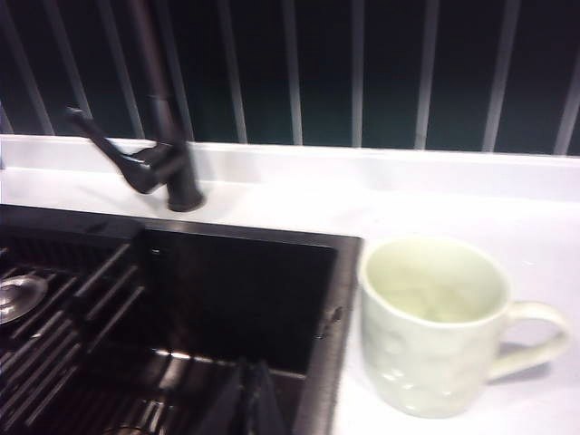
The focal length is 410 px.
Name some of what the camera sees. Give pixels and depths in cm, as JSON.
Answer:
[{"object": "sink", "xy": [335, 273], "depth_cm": 40.3}, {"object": "white desk", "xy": [544, 236], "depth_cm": 44.3}]

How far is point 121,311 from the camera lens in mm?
478

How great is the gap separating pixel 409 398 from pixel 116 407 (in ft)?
1.337

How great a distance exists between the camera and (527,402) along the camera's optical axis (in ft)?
0.914

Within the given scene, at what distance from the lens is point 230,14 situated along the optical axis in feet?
1.579

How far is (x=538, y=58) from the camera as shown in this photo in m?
0.438

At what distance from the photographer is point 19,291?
49.2 centimetres

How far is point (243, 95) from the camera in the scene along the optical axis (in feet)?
1.737

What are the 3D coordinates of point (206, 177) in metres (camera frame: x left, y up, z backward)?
(0.128, 0.056, -0.594)

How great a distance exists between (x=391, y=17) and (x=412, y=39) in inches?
1.28

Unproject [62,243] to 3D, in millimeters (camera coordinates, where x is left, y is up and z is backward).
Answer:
(272, -32, -485)

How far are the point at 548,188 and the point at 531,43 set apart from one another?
165 millimetres

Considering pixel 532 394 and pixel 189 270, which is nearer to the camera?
pixel 532 394

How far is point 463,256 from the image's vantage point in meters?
0.284

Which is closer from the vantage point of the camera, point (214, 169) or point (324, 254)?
point (324, 254)

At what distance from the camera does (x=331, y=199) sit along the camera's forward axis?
1.747 ft

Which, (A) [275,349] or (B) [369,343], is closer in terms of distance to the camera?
(B) [369,343]

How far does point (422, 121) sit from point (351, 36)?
130 millimetres
